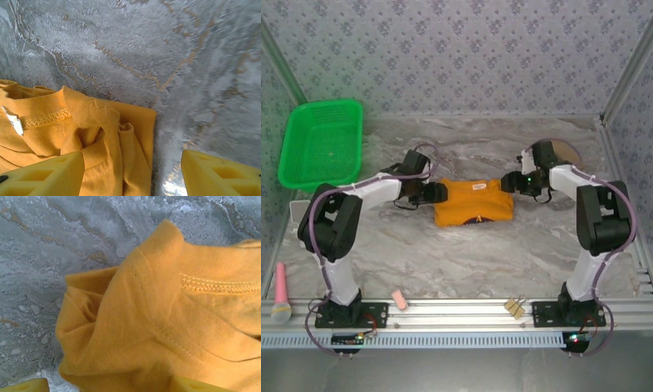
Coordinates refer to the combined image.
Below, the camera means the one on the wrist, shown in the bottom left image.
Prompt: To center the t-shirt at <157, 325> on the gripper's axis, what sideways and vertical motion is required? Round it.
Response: Right: 2 cm; up: 3 cm.

